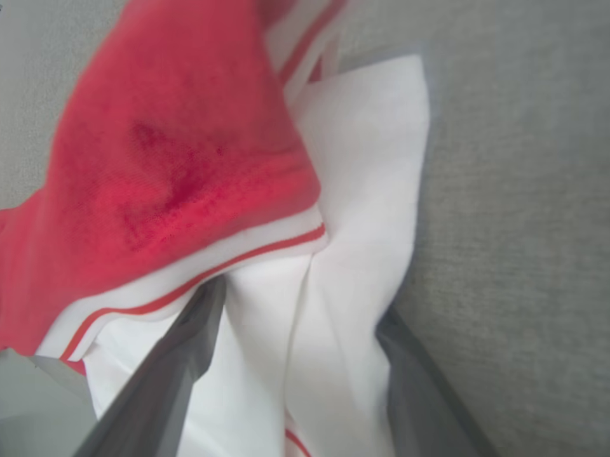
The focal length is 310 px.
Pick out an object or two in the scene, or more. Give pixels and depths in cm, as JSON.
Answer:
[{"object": "white cloth", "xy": [360, 191], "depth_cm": 8.5}]

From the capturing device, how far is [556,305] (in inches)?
2.49

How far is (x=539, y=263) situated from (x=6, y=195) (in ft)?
1.174

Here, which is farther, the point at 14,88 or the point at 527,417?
the point at 14,88

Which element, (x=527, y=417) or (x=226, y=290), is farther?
(x=226, y=290)

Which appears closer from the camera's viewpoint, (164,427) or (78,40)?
(164,427)

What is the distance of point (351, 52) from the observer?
88 millimetres

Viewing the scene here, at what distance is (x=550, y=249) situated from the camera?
0.064 metres

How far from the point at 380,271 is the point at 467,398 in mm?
35

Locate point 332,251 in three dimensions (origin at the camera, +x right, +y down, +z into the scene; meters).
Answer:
(0.007, 0.006, 0.088)

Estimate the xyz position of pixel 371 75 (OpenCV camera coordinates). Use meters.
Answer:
(0.017, -0.038, 0.083)

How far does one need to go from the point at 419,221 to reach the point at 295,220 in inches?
1.23

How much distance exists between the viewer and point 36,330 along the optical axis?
12.3cm

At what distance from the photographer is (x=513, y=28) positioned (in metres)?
0.068

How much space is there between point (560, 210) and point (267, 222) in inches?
2.52

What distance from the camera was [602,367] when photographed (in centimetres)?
5.9

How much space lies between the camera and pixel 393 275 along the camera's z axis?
0.081 m

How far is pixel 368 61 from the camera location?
0.087 m
